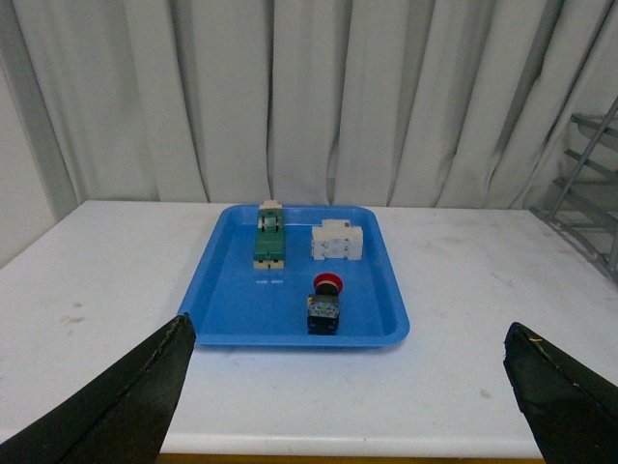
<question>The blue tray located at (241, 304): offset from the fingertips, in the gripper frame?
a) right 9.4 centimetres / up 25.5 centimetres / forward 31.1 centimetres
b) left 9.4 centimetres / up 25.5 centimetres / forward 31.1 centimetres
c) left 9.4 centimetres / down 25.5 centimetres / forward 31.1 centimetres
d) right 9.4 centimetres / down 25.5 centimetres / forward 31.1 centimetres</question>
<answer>c)</answer>
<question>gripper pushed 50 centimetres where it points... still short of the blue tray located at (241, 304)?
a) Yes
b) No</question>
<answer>b)</answer>
